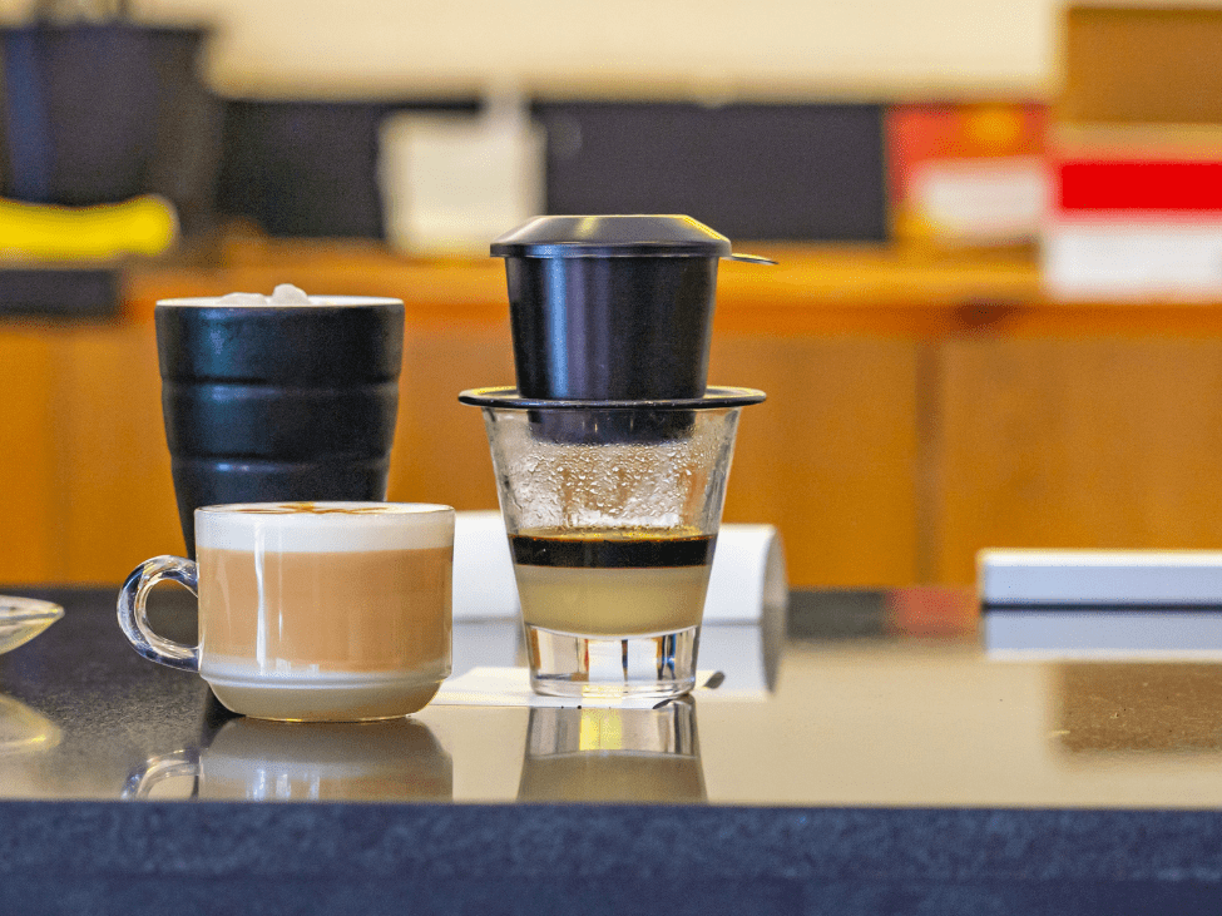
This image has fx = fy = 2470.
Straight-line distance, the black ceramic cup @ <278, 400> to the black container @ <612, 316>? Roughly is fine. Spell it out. Six inches
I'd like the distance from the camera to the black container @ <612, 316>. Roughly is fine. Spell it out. Thirty-two inches
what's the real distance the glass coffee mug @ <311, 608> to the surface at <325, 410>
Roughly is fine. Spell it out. Six inches
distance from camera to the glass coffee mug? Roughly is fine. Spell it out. Thirty inches
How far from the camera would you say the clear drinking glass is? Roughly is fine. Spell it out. Thirty-two inches
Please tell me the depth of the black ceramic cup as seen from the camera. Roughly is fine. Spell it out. Thirty-five inches
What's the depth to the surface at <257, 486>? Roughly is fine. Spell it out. Thirty-five inches
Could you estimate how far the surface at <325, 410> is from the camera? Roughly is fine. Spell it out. Thirty-five inches
